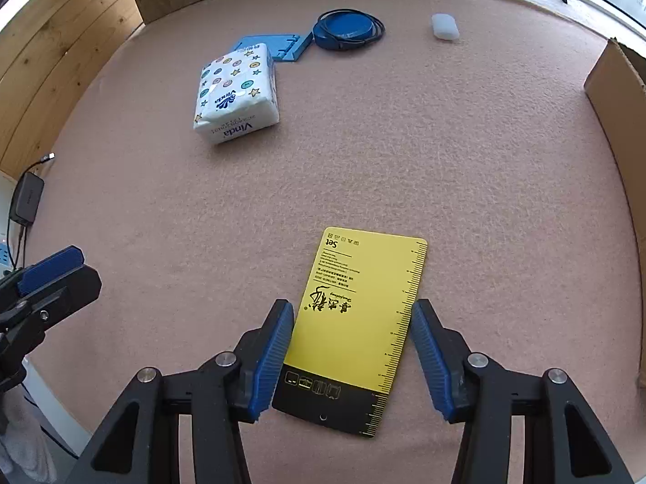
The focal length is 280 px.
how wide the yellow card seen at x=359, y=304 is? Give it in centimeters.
around 4.8cm
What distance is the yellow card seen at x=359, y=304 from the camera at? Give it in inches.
around 4.7in
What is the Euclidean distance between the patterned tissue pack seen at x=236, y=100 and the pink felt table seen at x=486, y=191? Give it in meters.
around 0.154m
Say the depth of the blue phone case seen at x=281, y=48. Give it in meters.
around 0.193m
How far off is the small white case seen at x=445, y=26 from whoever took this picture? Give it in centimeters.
around 18.0cm
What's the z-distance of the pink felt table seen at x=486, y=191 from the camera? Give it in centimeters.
around 14.1cm
